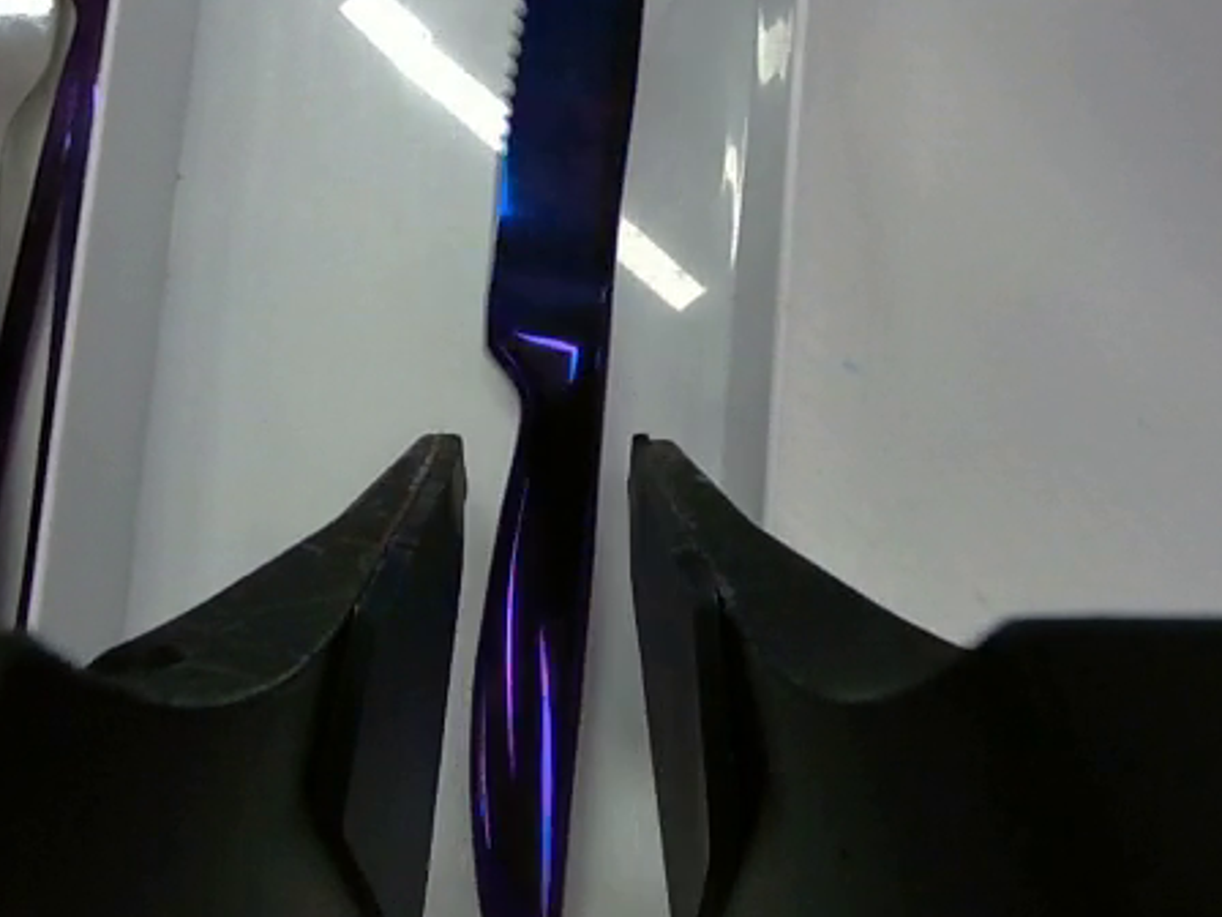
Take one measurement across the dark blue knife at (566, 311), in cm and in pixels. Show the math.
Real size ≈ 1.9 cm
Edge pixels: (490, 305), (609, 315)
Apparent size = √((609 − 490)² + (315 − 305)²) = 119 px
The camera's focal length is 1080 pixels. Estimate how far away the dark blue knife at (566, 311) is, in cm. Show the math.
Depth = focal length × real size ÷ apparent size = 1080 × 1.9 ÷ 119 = 17.2 cm
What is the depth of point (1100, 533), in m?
0.179
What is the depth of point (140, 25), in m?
0.177
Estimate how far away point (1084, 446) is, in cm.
18.0
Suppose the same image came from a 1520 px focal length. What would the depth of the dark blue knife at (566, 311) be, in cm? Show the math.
Depth = focal length × real size ÷ apparent size = 1520 × 1.9 ÷ 119 = 24.3 cm
